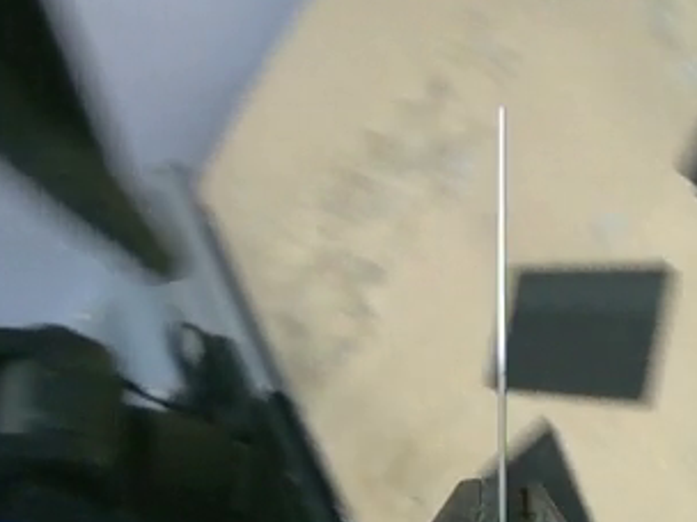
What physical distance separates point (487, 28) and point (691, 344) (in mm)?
220

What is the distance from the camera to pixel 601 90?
16.29 inches

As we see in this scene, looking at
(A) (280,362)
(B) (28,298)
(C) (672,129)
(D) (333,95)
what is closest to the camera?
(C) (672,129)

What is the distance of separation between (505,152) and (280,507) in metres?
0.204

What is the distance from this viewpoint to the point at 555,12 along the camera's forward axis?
0.455 metres

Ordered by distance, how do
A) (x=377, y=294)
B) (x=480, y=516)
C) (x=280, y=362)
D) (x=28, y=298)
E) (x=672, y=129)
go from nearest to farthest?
1. (x=480, y=516)
2. (x=672, y=129)
3. (x=377, y=294)
4. (x=280, y=362)
5. (x=28, y=298)

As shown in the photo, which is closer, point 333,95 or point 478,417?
point 478,417

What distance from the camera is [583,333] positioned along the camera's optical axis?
0.378m

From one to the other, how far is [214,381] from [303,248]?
90 millimetres

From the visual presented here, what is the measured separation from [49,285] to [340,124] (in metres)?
0.302

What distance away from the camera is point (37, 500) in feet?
1.441

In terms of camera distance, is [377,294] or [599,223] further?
[377,294]

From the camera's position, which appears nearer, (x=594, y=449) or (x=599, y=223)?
(x=594, y=449)

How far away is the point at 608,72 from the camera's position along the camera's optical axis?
1.359 feet

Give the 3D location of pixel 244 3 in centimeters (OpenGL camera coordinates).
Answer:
(-6.6, 17.0, -69.7)

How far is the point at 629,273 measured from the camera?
0.370 metres

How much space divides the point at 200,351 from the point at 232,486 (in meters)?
0.107

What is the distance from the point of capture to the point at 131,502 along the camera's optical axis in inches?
18.54

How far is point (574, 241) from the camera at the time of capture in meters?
0.399

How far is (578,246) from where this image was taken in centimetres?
39.7

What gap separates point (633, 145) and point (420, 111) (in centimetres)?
15.4

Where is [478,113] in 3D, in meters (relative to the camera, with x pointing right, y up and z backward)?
(0.063, 0.070, -0.479)

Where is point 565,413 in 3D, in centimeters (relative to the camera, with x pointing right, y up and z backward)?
(8.4, -5.9, -37.4)
